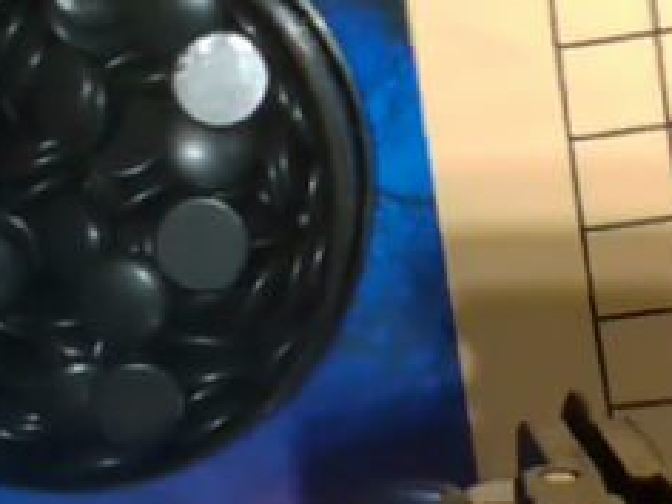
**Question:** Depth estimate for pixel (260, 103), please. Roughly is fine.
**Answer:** 274 millimeters

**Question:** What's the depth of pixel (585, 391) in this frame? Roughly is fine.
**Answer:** 321 millimeters

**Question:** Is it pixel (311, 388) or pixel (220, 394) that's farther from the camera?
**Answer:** Pixel (311, 388)

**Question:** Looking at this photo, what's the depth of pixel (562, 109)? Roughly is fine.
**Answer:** 310 millimeters

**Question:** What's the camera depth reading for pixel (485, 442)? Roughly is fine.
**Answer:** 328 millimeters

